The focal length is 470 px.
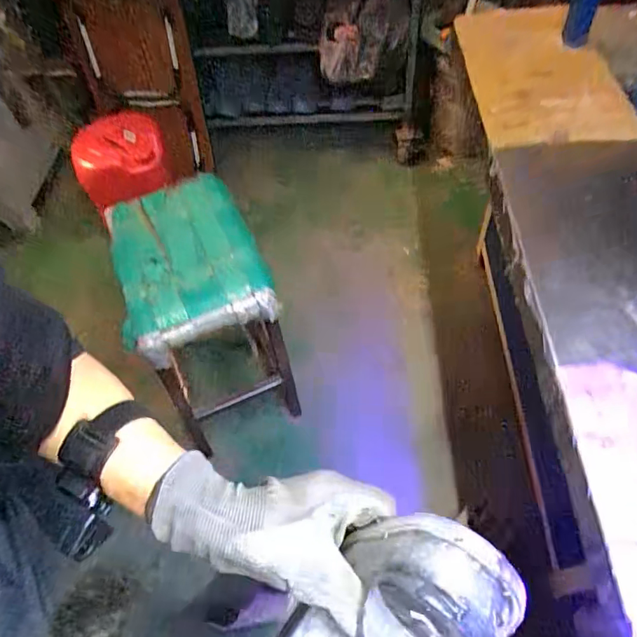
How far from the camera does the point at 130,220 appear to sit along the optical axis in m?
0.958

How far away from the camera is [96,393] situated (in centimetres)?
34.6

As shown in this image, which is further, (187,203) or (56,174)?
(56,174)

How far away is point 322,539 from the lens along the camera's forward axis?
29.0 cm

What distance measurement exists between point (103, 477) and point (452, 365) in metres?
1.197

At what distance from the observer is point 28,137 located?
1.439 meters

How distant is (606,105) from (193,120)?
1.189 m

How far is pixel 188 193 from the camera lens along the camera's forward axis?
1011 mm

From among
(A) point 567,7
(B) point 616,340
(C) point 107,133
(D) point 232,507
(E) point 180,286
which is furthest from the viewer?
(C) point 107,133

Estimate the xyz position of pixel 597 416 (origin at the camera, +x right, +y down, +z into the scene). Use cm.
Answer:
(28.4, 9.9, 47.2)

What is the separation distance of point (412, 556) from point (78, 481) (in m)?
0.232

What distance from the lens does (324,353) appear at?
1515 mm

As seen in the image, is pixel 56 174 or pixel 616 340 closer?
pixel 616 340

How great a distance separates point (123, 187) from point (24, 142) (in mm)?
345

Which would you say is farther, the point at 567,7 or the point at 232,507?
the point at 567,7

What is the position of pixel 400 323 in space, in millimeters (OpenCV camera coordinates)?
(257, 15, 1452)

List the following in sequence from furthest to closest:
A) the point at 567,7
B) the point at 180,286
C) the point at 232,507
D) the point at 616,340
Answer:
the point at 567,7, the point at 180,286, the point at 616,340, the point at 232,507

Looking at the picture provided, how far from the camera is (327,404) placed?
5.046 ft

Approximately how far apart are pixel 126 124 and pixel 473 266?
1107mm

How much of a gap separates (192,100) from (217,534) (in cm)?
148.4

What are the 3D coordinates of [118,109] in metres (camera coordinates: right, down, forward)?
(-0.629, -0.657, 1.464)

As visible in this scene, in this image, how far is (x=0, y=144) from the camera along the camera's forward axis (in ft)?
4.695

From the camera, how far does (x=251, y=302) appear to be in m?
0.835
